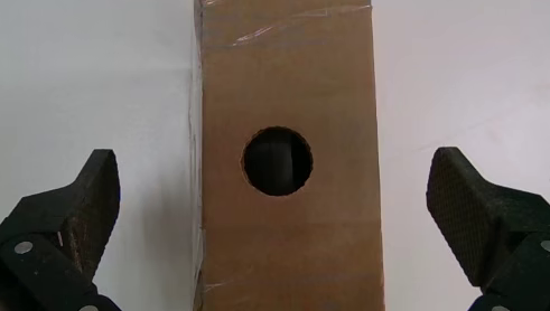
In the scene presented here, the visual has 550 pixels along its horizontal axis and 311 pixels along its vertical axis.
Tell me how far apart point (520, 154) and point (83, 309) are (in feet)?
1.27

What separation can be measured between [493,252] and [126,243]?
0.913ft

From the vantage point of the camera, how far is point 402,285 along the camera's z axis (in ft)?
1.22

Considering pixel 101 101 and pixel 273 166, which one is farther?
pixel 101 101

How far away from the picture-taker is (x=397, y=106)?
1.252 ft

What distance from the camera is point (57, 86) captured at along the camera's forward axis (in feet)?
1.13

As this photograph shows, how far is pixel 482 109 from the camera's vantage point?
392 millimetres

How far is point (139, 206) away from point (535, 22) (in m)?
0.35

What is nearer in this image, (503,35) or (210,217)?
(210,217)

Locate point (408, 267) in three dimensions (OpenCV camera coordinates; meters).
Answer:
(0.099, 0.084, 0.375)

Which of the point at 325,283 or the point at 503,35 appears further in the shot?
the point at 503,35

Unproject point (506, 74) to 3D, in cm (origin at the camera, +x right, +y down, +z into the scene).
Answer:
(18.4, -6.5, 39.7)

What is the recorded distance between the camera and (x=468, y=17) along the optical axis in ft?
1.30

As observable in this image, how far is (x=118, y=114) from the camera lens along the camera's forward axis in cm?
35.0

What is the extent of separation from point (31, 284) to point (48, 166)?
0.924 ft

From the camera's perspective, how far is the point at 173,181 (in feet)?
1.16

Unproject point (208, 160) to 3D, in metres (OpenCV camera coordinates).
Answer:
(-0.020, 0.001, 0.142)

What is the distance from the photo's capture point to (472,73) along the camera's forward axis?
0.39 metres

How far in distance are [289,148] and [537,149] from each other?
318mm

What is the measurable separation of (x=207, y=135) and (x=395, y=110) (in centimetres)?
26.5

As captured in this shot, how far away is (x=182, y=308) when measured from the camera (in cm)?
34.8
